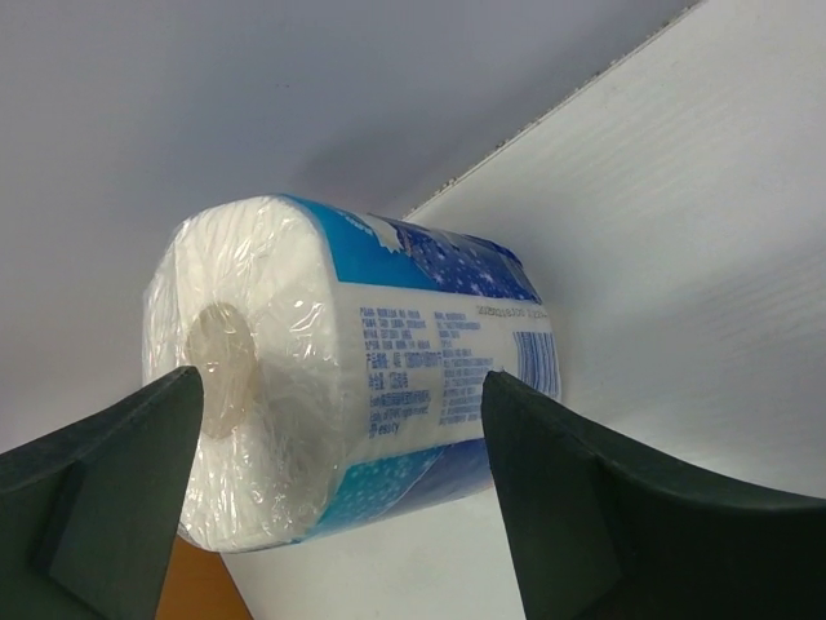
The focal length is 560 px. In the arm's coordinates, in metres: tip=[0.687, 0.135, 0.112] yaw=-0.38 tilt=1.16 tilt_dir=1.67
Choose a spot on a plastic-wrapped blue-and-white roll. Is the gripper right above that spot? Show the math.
Plastic-wrapped blue-and-white roll: at (342, 315)
Where the gripper would land: (340, 377)
Offset right in the image: about 0.012 m
Offset up in the image: about 0.015 m
Image right, in the arm's axes = (cos(yaw), sin(yaw)) = (cos(-0.38), sin(-0.38)) = (0.929, -0.371)
Image up, in the arm's axes = (-sin(yaw), cos(yaw)) = (0.371, 0.929)
Move = offset right * image right + offset up * image up = 0.012 * (0.929, -0.371) + 0.015 * (0.371, 0.929) = (0.017, 0.009) m
New position = tip + move = (0.687, 0.135) + (0.017, 0.009) = (0.704, 0.144) m
Length of the move = sqrt(0.017^2 + 0.009^2) = 0.019 m
Lined up (within 0.02 m)? 0.019 < 0.02, so yes
